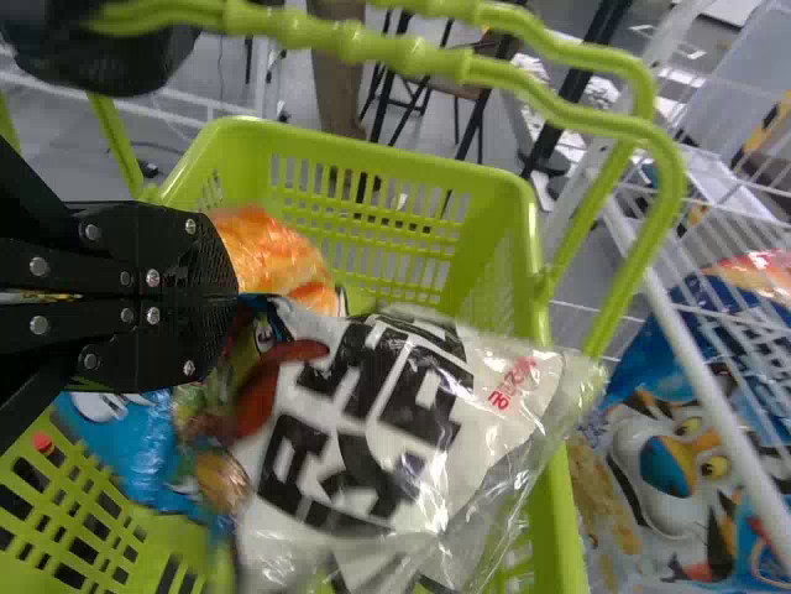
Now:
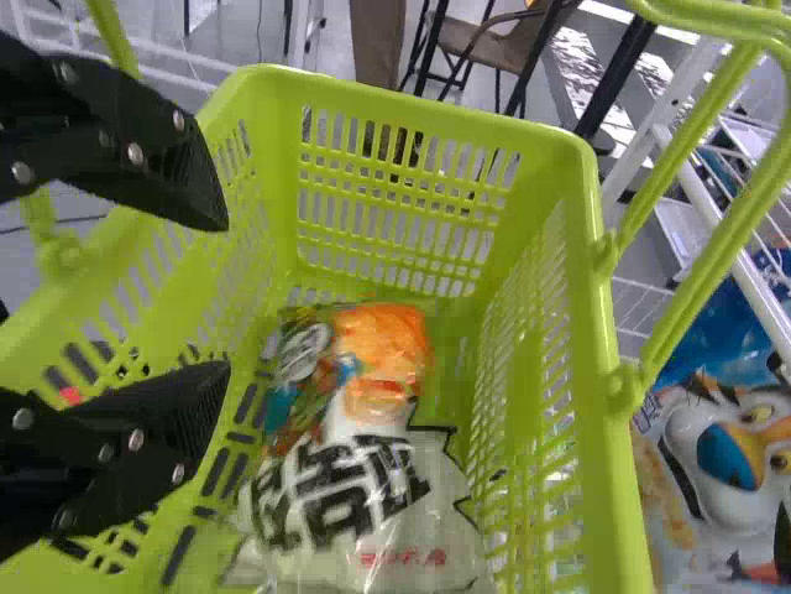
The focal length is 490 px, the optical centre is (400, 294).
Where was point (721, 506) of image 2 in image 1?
[661, 513]
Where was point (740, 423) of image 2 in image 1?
[675, 435]
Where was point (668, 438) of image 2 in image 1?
[614, 452]
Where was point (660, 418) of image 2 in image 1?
[607, 434]
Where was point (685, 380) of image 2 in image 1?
[628, 397]
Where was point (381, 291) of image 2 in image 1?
hidden
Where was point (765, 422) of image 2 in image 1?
[695, 433]
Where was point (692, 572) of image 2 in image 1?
[640, 575]
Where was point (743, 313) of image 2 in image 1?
hidden
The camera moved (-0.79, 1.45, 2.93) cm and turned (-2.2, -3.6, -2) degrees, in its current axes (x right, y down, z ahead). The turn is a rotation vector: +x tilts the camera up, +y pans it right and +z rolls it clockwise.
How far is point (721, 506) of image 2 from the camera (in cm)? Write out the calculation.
Same point in image 1: (661, 513)
Lens distortion: small
Corrected for the turn = (661, 513) rotated by (2.2, 3.6, 2) degrees = (689, 508)
Shift in x = 689 - 721 = -32 px
Pixels from centre = 689 - 400 = 289 px
Depth = (focal length * move right - pixels from centre * move ahead) / shift = (490 * (-0.79) - 289 * 2.93) / (-32) = (-387.1 - 846.77) / (-32) = -1233.87 / (-32) = 38.6 cm
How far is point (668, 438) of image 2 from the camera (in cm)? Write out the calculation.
Same point in image 1: (614, 452)
Lens distortion: small
Corrected for the turn = (614, 452) rotated by (2.2, 3.6, 2) degrees = (643, 444)
Shift in x = 643 - 668 = -25 px
Pixels from centre = 643 - 400 = 243 px
Depth = (focal length * move right - pixels from centre * move ahead) / shift = (490 * (-0.79) - 243 * 2.93) / (-25) = (-387.1 - 711.99) / (-25) = -1099.09 / (-25) = 44.0 cm
